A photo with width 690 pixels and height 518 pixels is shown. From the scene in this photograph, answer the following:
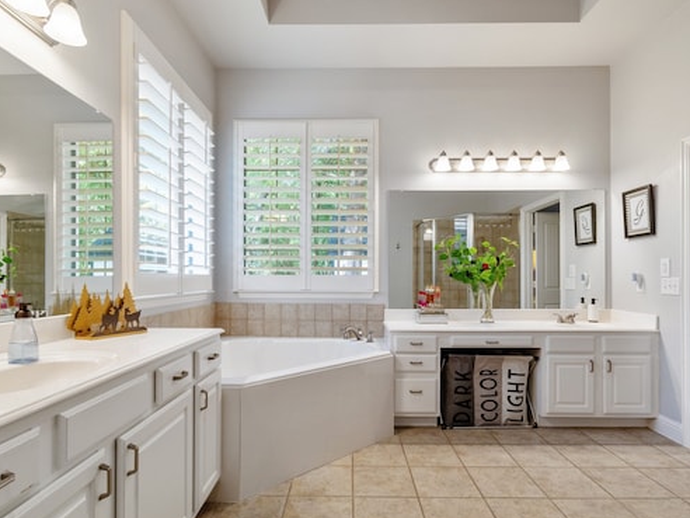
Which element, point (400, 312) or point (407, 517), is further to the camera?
point (400, 312)

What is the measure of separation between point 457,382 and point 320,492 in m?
1.42

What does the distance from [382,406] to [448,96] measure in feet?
8.52

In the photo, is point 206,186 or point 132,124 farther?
point 206,186

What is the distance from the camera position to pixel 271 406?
231 centimetres

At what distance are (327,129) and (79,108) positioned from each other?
2128 mm

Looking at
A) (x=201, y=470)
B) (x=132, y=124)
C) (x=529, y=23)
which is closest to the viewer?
(x=201, y=470)

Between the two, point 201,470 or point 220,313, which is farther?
point 220,313

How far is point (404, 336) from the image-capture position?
3.14m

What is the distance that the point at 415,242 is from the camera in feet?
12.1

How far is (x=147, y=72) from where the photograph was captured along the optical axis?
247 centimetres

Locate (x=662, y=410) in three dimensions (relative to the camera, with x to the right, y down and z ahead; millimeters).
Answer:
(2302, 1100, 3089)

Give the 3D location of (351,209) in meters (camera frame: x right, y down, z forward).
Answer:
(0.05, -0.41, 3.67)

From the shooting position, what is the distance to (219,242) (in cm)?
369

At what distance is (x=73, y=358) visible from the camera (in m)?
1.38

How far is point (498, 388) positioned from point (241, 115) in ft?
9.97

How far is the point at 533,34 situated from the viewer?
319 centimetres

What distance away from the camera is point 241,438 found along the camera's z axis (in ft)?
7.18

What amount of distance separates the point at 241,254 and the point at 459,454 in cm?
226

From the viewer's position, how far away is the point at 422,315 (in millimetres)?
3484

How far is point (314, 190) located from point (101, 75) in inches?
73.4

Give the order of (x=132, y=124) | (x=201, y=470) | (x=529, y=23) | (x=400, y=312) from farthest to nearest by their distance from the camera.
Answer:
1. (x=400, y=312)
2. (x=529, y=23)
3. (x=132, y=124)
4. (x=201, y=470)

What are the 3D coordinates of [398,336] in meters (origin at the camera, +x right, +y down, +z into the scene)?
(0.40, 0.57, 3.14)
